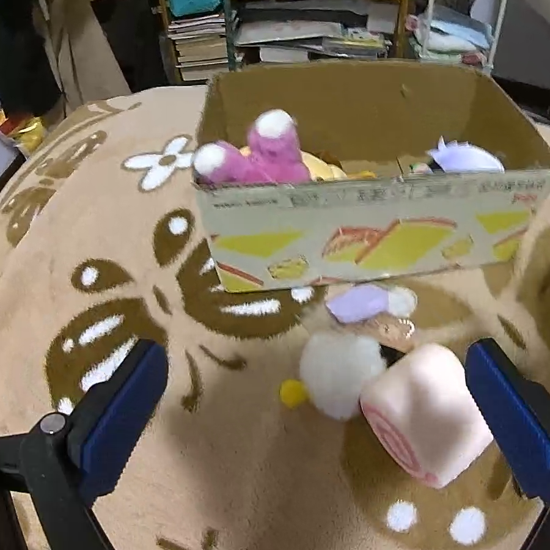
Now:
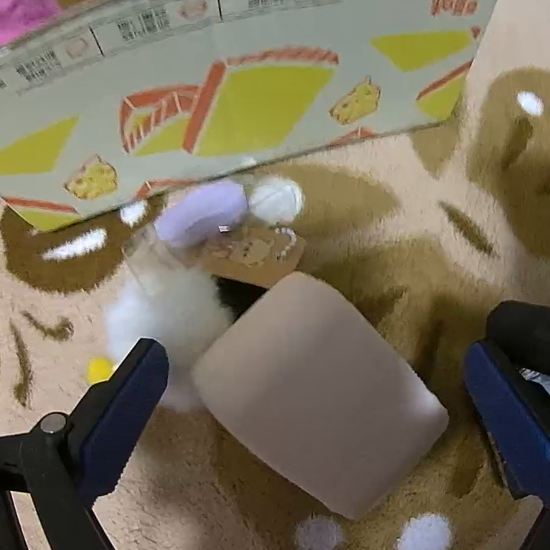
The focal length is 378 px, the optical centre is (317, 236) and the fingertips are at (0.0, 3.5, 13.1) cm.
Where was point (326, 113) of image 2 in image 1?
[439, 252]
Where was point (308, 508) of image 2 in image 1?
[398, 496]
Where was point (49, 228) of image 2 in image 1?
[235, 290]
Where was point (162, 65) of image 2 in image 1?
[368, 215]
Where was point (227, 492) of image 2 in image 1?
[347, 480]
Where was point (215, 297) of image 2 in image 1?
[379, 353]
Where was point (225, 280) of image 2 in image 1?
[381, 345]
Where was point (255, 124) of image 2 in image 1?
[399, 254]
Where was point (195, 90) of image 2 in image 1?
[378, 232]
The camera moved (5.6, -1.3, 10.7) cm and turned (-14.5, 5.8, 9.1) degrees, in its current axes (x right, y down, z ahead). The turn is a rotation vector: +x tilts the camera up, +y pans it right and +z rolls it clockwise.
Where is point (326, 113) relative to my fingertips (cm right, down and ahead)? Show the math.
Same point in image 1: (439, 252)
Lens distortion: too large to triangulate
Estimated depth ~ 16.8 cm
Right of the camera ~ 0.4 cm
Down from the camera ~ -5.7 cm
Offset = (right, down, depth) - fingertips = (0.4, -5.7, 16.8) - (0.0, 3.5, 13.1) = (0.4, -9.2, 3.7) cm
Between the fingers? no
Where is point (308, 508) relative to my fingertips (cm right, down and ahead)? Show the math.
Same point in image 1: (398, 496)
Lens distortion: noticeable, but triangulation still works here
Corrected for the turn = (398, 496) rotated by (14.5, -5.8, -9.1) degrees = (379, 360)
Shift in y = 360 - 508 = -148 px
Pixels from centre = 360 - 236 = 124 px
Depth = (focal length * move down - pixels from centre * move ahead) / shift = (378 * (-1.3) - 124 * 10.7) / (-148) = (-491.4 - 1326.8) / (-148) = -1818.2 / (-148) = 12.3 cm
Right of the camera ~ -0.3 cm
Down from the camera ~ 11.0 cm
Offset = (right, down, depth) - fingertips = (-0.3, 11.0, 12.3) - (0.0, 3.5, 13.1) = (-0.3, 7.5, -0.8) cm
Between the fingers? no
